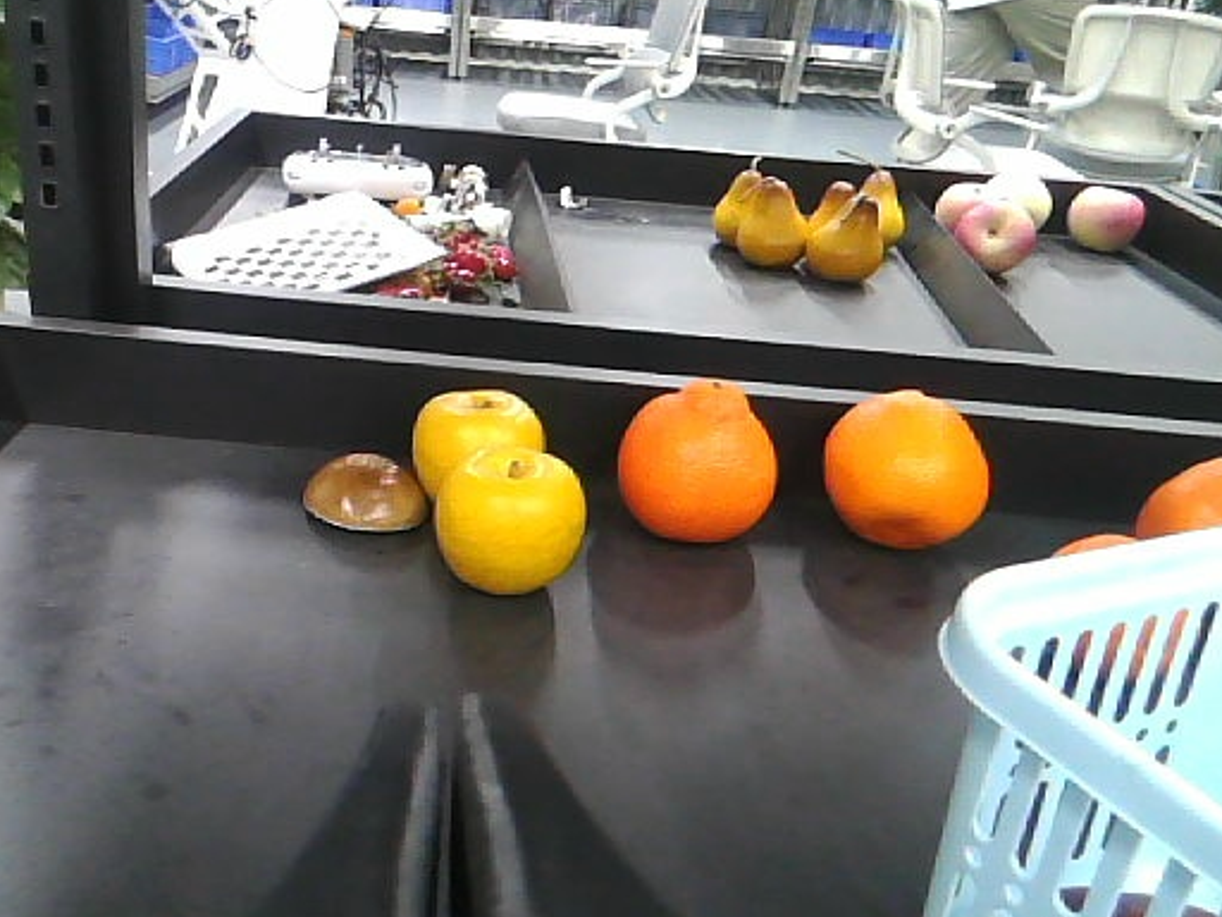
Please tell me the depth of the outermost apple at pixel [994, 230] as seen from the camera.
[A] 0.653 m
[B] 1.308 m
B

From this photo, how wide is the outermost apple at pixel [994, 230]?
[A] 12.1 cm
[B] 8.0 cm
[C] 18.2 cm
B

